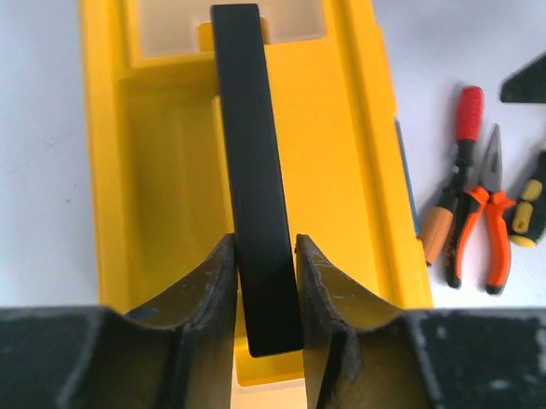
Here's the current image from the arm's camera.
Query: What's the depth of pixel <1, 189> in this frame in centimeters? Number only.
Result: 34.4
Query: Which one is farther, camera-wise: pixel <252, 94> or pixel <455, 16>?
Result: pixel <455, 16>
Query: What depth does the camera see pixel <69, 79> at in centimeters? Number only.
Result: 35.9
